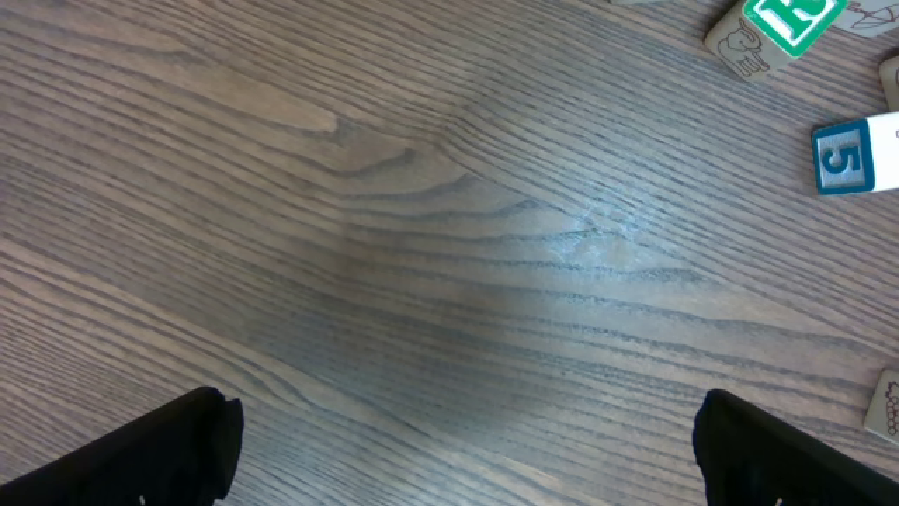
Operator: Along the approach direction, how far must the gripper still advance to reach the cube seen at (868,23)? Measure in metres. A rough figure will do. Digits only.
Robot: 0.15
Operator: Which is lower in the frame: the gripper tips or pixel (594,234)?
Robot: the gripper tips
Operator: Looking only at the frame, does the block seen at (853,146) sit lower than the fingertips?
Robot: no
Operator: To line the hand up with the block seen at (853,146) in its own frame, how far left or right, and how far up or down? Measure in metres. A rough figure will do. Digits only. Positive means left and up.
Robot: -0.17, 0.03
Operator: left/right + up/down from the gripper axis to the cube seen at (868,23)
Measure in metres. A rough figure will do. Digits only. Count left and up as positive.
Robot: -0.18, 0.08
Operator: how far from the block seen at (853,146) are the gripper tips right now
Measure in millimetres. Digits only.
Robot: 204
